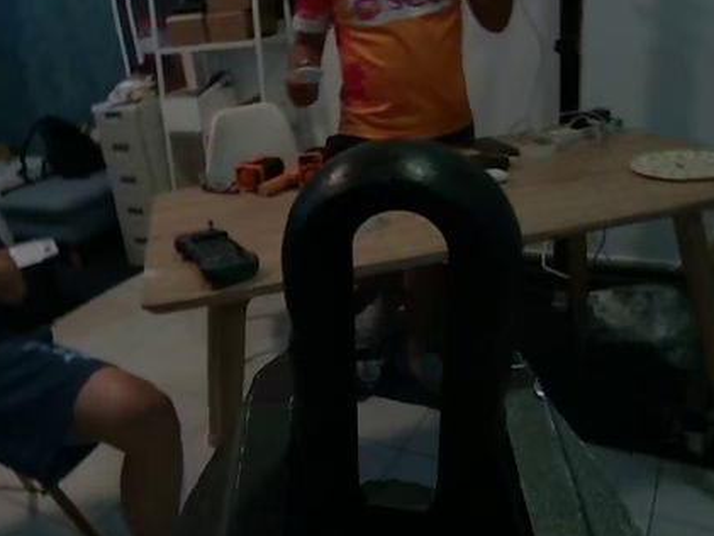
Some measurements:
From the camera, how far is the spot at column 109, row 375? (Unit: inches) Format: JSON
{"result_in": 45}
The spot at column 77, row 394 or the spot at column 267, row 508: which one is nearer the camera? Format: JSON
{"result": "spot at column 267, row 508"}
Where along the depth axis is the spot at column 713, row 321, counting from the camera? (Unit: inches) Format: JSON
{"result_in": 49}
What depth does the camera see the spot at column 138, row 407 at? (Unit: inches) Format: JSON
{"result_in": 43}
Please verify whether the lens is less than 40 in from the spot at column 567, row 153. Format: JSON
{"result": false}
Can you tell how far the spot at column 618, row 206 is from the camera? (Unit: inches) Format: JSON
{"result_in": 44}
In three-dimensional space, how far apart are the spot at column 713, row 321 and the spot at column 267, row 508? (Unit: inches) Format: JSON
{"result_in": 53}
